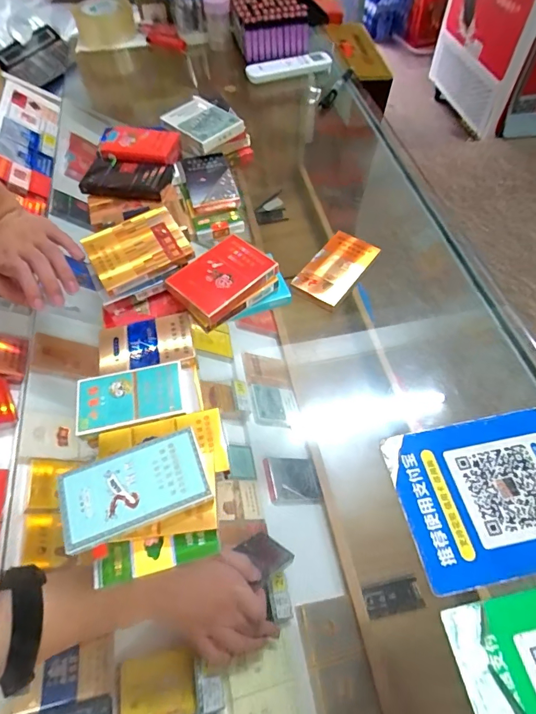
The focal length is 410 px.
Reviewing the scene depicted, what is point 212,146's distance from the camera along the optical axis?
52.6cm

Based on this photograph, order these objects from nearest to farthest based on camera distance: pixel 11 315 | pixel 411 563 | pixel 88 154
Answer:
pixel 11 315, pixel 411 563, pixel 88 154

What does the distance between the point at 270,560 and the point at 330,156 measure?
1.244 meters

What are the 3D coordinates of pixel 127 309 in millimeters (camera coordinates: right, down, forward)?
(-146, -49, 427)

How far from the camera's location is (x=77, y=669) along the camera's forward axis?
1.243ft

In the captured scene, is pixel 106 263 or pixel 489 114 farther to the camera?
pixel 489 114

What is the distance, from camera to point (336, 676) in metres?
0.502

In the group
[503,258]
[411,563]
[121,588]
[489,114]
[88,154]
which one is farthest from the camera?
[489,114]

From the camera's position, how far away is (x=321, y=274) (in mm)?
446

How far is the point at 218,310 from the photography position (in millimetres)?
381

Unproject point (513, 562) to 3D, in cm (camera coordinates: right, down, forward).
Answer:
(17.9, 15.0, 30.1)

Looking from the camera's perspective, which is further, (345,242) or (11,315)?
(11,315)

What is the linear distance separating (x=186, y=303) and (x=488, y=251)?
1621mm

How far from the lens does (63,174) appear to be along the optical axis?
771mm

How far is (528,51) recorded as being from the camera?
173.4 centimetres

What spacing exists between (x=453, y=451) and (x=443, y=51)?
2.588 meters

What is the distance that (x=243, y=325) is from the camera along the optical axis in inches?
31.66

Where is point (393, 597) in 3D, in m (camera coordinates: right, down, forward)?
(0.190, 0.365, 0.627)

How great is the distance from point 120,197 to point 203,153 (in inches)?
4.78

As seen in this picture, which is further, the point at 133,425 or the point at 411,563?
the point at 411,563

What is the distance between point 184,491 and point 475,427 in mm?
248

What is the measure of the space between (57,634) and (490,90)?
2517 mm

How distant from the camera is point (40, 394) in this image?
52.3cm
